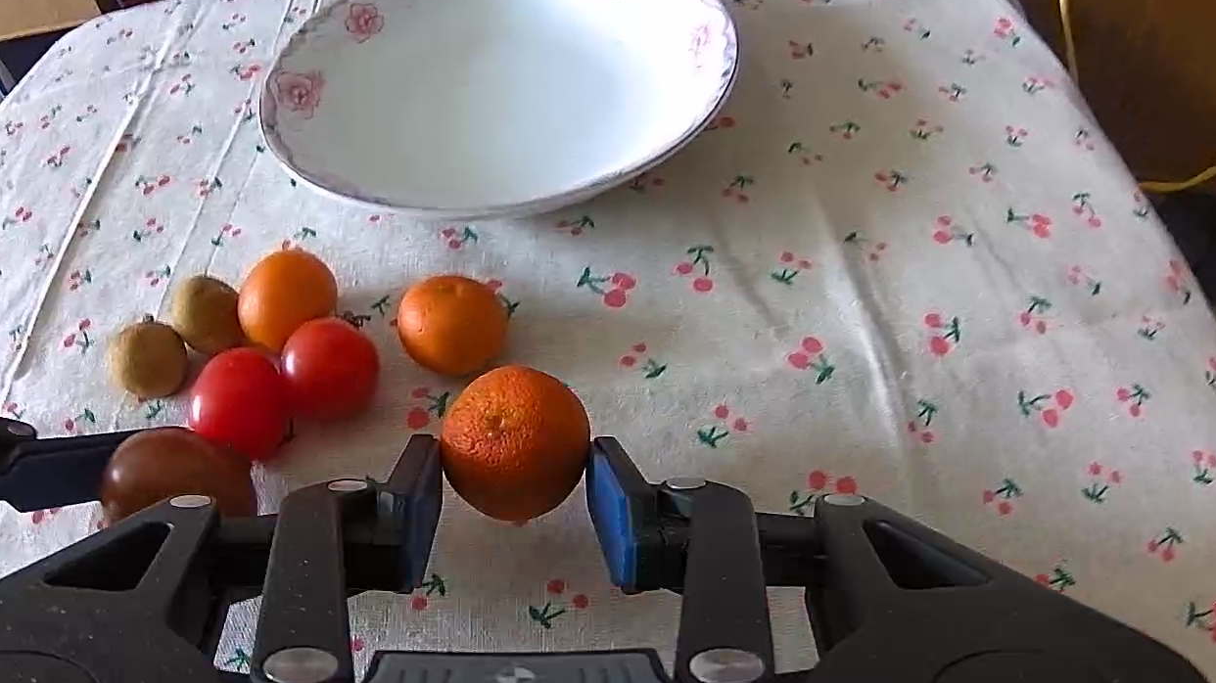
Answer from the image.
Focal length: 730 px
If you stuck a marker halfway between the small orange at (x=287, y=299) and the tangerine at (x=513, y=439), which side of the marker would the small orange at (x=287, y=299) be on, right or left? left
Pulling the white bowl at (x=311, y=98) toward the side edge of the photo it's farthest from: right or left? right
Cutting away the image from the top down, is the tangerine at (x=513, y=439) gone before the small orange at (x=287, y=299)? no
Pulled directly away from the camera, would the tangerine at (x=513, y=439) lead the way ahead of the small orange at (x=287, y=299)? no
To drag a selection box from the center of the tangerine at (x=513, y=439) to the center of the small orange at (x=287, y=299) in top-origin pixel coordinates, would the y displacement be negative or positive? negative
Asked which side of the tangerine at (x=513, y=439) the small orange at (x=287, y=299) is on, which answer would be the truth, right or left? left
